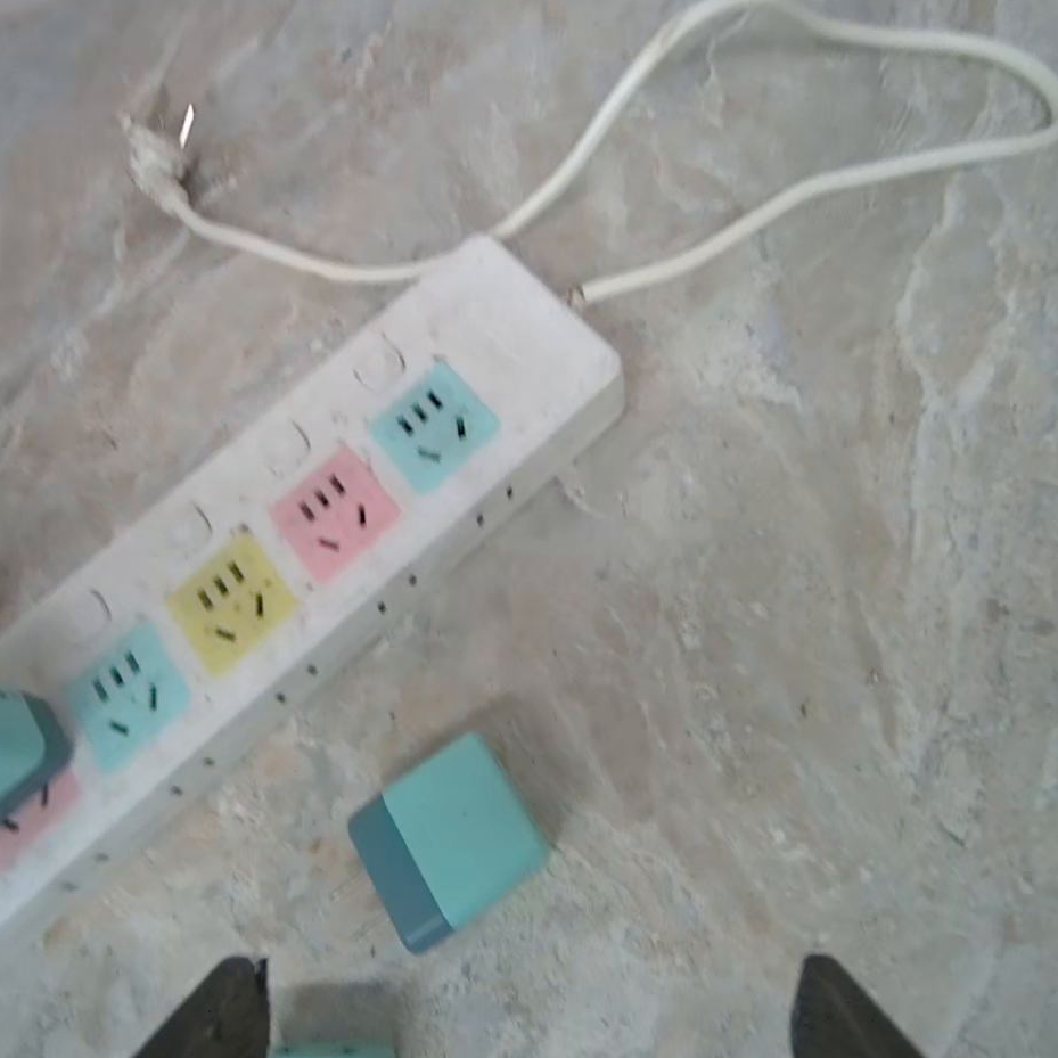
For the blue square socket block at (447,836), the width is 0.05 m.
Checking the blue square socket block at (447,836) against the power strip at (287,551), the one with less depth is the blue square socket block.
